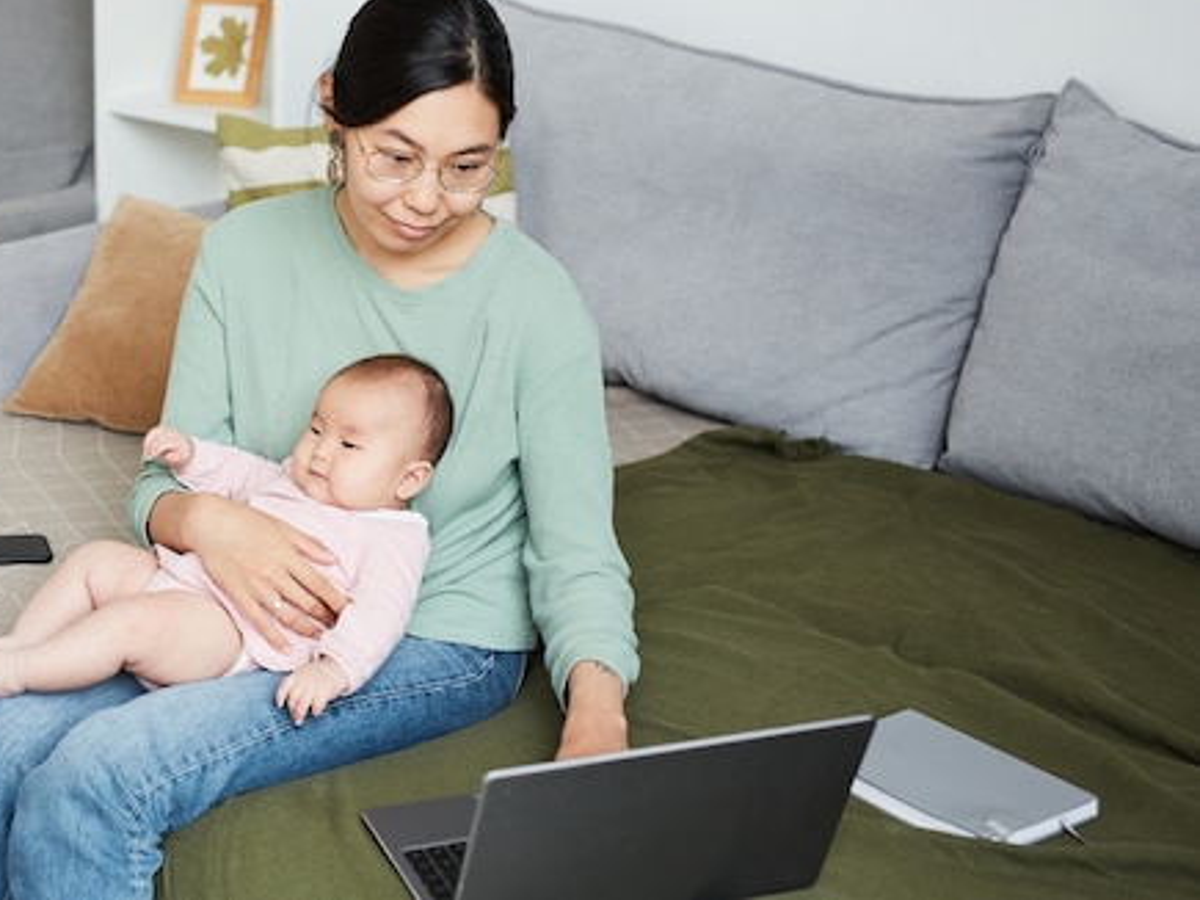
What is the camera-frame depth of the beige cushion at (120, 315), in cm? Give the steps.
Opposite edges: (136, 197), (81, 422)
Physical span across the view ≈ 29.2 cm
Span in the image = √((136 − 81)² + (422 − 197)²) = 232 px
Focal length ≈ 2100 px
Depth = focal length × physical span / span in the image = 2100 × 29.2 / 232 = 264.3 cm
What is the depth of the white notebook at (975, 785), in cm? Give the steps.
Opposite edges: (875, 721), (1092, 820)
Physical span across the view ≈ 20.0 cm
Span in the image = √((1092 − 875)² + (820 − 721)²) = 239 px
Depth = focal length × physical span / span in the image = 2100 × 20.0 / 239 = 175.7 cm
